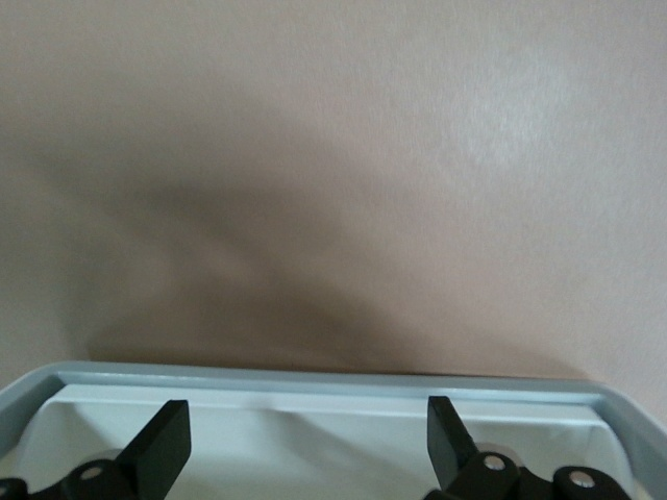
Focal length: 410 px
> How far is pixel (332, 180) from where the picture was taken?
approximately 0.17 meters
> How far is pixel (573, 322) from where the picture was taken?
approximately 0.19 meters
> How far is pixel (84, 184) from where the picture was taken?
approximately 0.18 meters
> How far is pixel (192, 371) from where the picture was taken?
approximately 0.19 meters
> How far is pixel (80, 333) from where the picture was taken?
approximately 0.21 meters
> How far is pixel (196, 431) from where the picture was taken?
approximately 0.18 meters
